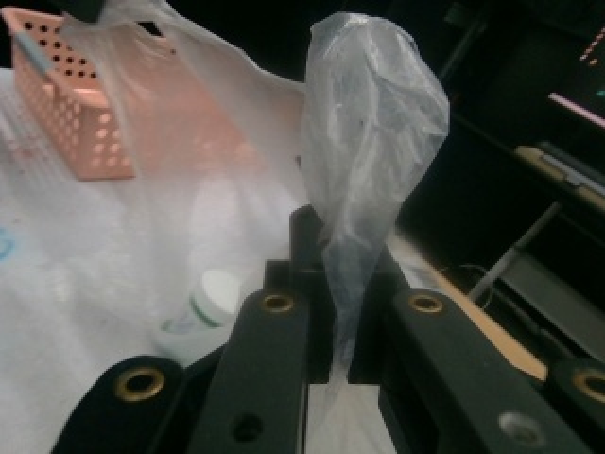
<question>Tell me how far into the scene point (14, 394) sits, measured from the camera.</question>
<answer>8.6 in.</answer>
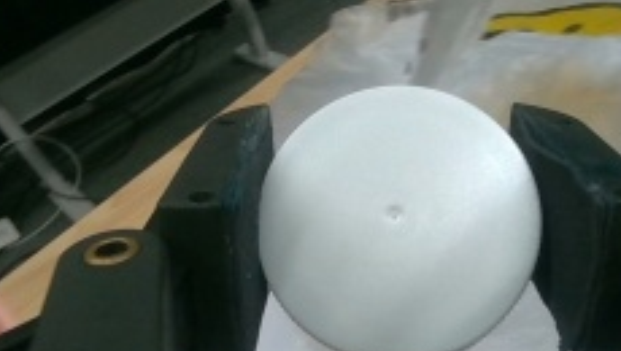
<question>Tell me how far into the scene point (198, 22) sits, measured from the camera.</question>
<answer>84.1 in.</answer>
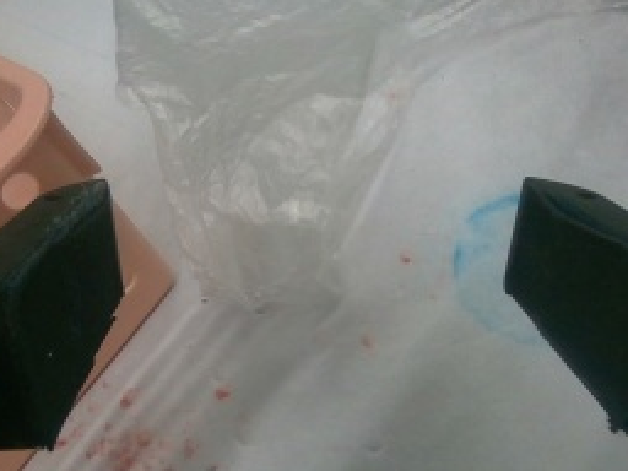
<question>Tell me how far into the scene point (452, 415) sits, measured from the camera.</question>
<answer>5.4 in.</answer>
